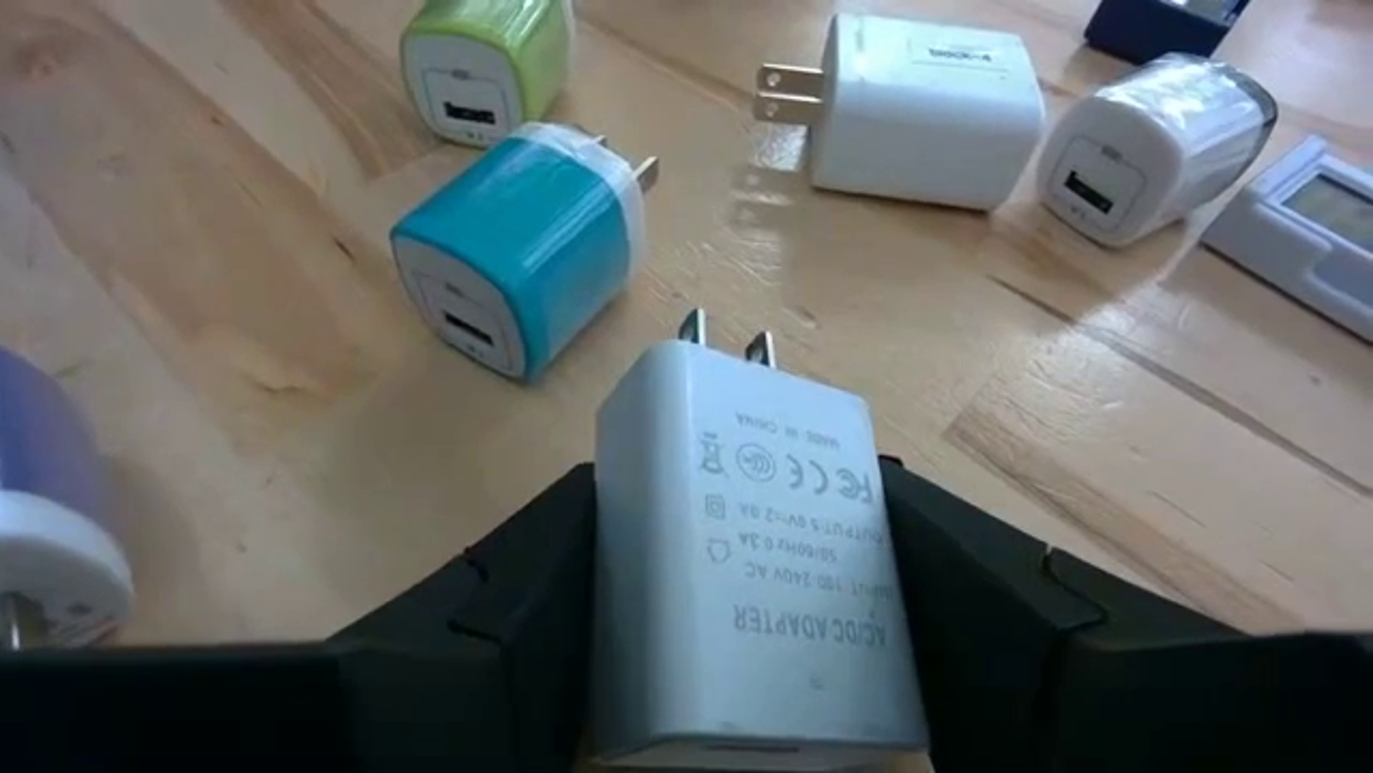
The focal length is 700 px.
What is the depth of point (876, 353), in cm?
13.6
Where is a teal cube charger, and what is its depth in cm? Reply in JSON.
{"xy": [515, 248], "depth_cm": 10.8}
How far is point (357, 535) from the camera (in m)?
0.108
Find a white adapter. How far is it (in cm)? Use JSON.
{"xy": [741, 548], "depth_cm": 8.2}
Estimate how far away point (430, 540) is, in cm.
10.8
